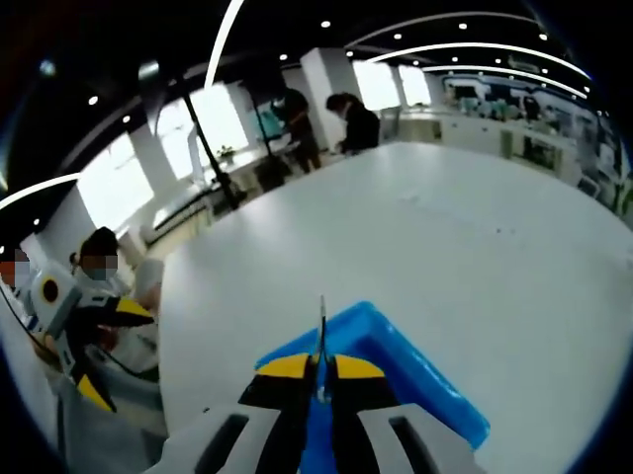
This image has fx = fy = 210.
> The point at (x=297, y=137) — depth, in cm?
208cm
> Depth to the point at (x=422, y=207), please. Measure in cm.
39cm
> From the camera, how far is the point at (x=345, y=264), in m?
0.32m
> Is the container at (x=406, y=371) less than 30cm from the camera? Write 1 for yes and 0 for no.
1
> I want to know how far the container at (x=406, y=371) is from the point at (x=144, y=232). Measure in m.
4.30m
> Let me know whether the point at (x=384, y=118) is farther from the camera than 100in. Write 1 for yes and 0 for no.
0
